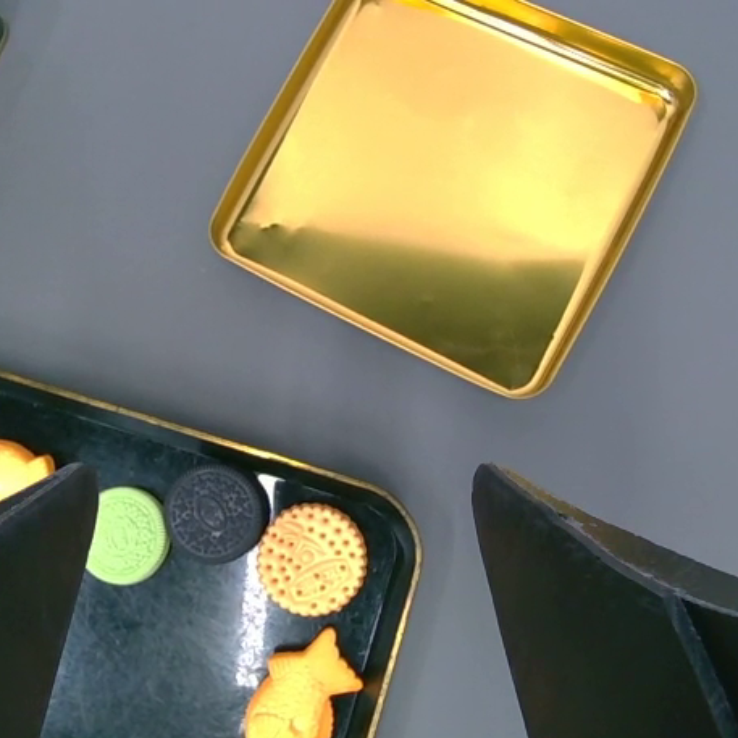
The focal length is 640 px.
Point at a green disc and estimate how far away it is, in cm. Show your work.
Pixel: (131, 540)
Endpoints: (121, 585), (140, 490)
Apparent size = sqrt((140 - 121)^2 + (585 - 490)^2) = 97 px
True size ≈ 4.4 cm
Distance = focal length * true size / apparent size = 640 * 4.4 / 97 = 29.0 cm
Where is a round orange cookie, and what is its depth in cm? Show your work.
Pixel: (310, 549)
Endpoints: (313, 504), (313, 616)
Apparent size = 616 - 504 = 112 px
True size ≈ 4.7 cm
Distance = focal length * true size / apparent size = 640 * 4.7 / 112 = 26.9 cm
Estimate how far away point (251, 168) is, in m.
0.31
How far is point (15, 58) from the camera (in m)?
0.34
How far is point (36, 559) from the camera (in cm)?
11.4
